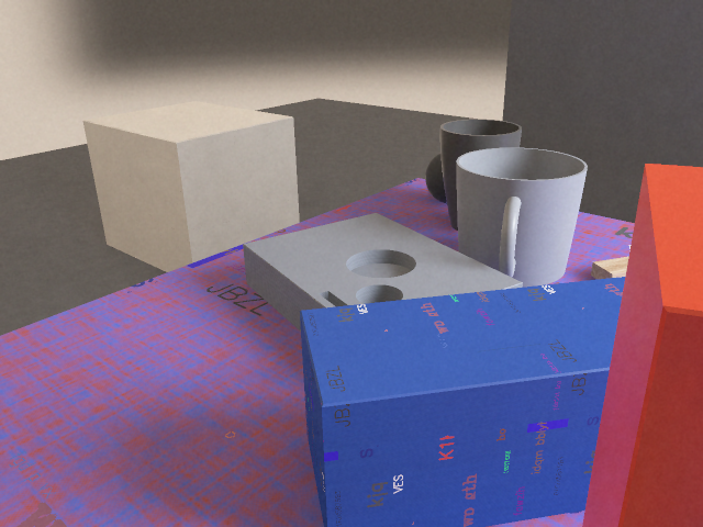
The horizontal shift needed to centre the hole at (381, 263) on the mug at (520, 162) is 13.1 centimetres.
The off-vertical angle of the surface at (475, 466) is 0°.
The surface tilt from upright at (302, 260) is 90°.
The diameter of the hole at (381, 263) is 5.0 centimetres.
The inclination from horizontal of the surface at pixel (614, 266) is 0°.
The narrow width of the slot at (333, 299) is 0.7 centimetres.
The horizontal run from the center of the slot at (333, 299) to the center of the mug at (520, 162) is 19.0 centimetres.
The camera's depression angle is 24°.
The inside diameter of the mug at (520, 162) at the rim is 9.4 centimetres.
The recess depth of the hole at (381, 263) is 1.1 centimetres.
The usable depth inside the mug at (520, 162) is 8.3 centimetres.
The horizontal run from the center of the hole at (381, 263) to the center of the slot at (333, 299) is 6.4 centimetres.
